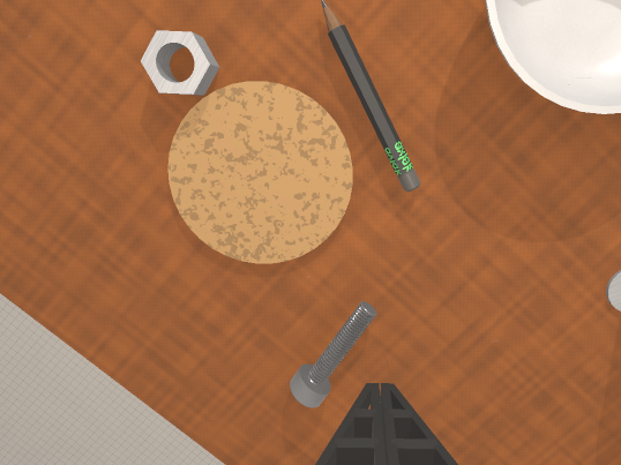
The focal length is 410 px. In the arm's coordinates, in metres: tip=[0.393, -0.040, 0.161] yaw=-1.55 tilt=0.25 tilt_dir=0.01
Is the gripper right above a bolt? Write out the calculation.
Bolt: pixel (315, 377)
Where the gripper would land: (369, 290)
Offset right in the image ≈ -0.027 m
Offset up in the image ≈ -0.039 m
Image right, in the arm's axes = (cos(yaw), sin(yaw)) = (cos(-1.55), sin(-1.55)) = (0.021, -1.000)
Image up, in the arm's axes = (-sin(yaw), cos(yaw)) = (1.000, 0.021)
Move = offset right × image right + offset up × image up = -0.027 × (0.021, -1.000) + (-0.039) × (1.000, 0.021) = (-0.040, 0.026) m
New position = tip + move = (0.393, -0.040) + (-0.040, 0.026) = (0.353, -0.014) m
Length of the move = √((-0.040)² + 0.026²) = 0.048 m
Lined up (within 0.02 m)? 0.048 ≥ 0.02, so no
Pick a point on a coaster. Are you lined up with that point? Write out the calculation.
Coaster: pixel (260, 172)
Where the gripper would land: (369, 290)
Offset right in the image ≈ -0.053 m
Offset up in the image ≈ 0.061 m
Image right, in the arm's axes = (cos(yaw), sin(yaw)) = (cos(-1.55), sin(-1.55)) = (0.021, -1.000)
Image up, in the arm's axes = (-sin(yaw), cos(yaw)) = (1.000, 0.021)
Move = offset right × image right + offset up × image up = -0.053 × (0.021, -1.000) + 0.061 × (1.000, 0.021) = (0.060, 0.054) m
New position = tip + move = (0.393, -0.040) + (0.060, 0.054) = (0.453, 0.014) m
Length of the move = √(0.060² + 0.054²) = 0.081 m
Lined up (within 0.02 m)? 0.081 ≥ 0.02, so no
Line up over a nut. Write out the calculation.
Nut: pixel (163, 57)
Where the gripper would land: (369, 290)
Offset right in the image ≈ -0.093 m
Offset up in the image ≈ 0.113 m
Image right, in the arm's axes = (cos(yaw), sin(yaw)) = (cos(-1.55), sin(-1.55)) = (0.021, -1.000)
Image up, in the arm's axes = (-sin(yaw), cos(yaw)) = (1.000, 0.021)
Move = offset right × image right + offset up × image up = -0.093 × (0.021, -1.000) + 0.113 × (1.000, 0.021) = (0.111, 0.095) m
New position = tip + move = (0.393, -0.040) + (0.111, 0.095) = (0.504, 0.055) m
Length of the move = √(0.111² + 0.095²) = 0.146 m
Already lined up (within 0.02 m)? 0.146 ≥ 0.02, so no
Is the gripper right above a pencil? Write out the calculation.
Pencil: pixel (371, 100)
Where the gripper would land: (369, 290)
Offset right in the image ≈ -0.001 m
Offset up in the image ≈ 0.094 m
Image right, in the arm's axes = (cos(yaw), sin(yaw)) = (cos(-1.55), sin(-1.55)) = (0.021, -1.000)
Image up, in the arm's axes = (-sin(yaw), cos(yaw)) = (1.000, 0.021)
Move = offset right × image right + offset up × image up = -0.001 × (0.021, -1.000) + 0.094 × (1.000, 0.021) = (0.094, 0.003) m
New position = tip + move = (0.393, -0.040) + (0.094, 0.003) = (0.487, -0.037) m
Length of the move = √(0.094² + 0.003²) = 0.094 m
Lined up (within 0.02 m)? 0.094 ≥ 0.02, so no
